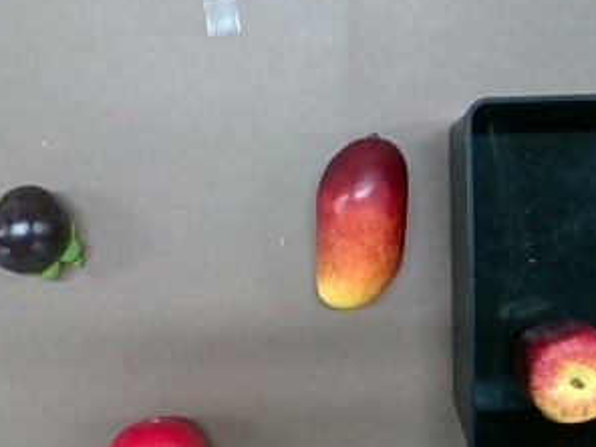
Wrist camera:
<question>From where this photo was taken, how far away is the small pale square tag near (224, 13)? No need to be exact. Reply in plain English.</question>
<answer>Measured from the camera, the small pale square tag near (224, 13) is 567 mm away.</answer>
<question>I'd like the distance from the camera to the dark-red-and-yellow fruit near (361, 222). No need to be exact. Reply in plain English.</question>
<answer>The distance from the camera to the dark-red-and-yellow fruit near (361, 222) is 526 mm.</answer>
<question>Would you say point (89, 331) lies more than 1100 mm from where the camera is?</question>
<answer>no</answer>
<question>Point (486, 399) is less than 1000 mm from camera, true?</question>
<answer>yes</answer>
